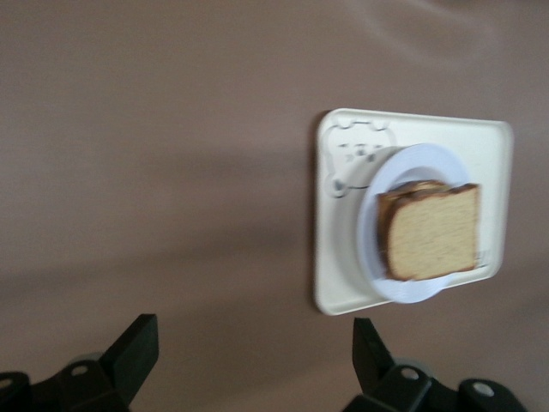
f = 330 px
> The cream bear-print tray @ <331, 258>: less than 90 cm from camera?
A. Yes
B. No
A.
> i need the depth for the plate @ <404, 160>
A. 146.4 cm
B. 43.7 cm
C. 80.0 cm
B.
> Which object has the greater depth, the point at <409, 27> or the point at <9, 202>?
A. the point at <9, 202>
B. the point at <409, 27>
B.
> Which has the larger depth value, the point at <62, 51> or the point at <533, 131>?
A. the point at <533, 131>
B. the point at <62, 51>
A.
